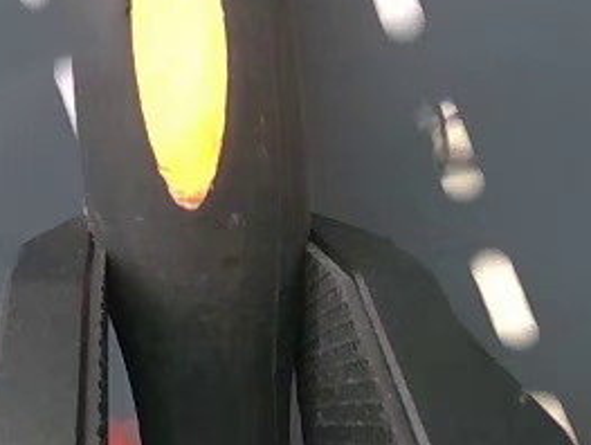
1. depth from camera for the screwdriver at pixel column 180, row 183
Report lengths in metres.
Looks like 0.084 metres.
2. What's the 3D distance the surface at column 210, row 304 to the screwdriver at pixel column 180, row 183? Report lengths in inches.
Approximately 0.5 inches.
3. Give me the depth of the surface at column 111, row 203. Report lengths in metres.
It's roughly 0.086 metres from the lens.
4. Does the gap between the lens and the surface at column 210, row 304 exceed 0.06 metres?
Yes.
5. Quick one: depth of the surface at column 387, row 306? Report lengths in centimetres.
It's about 7.8 centimetres away.
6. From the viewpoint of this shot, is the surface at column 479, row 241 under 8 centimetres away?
No.
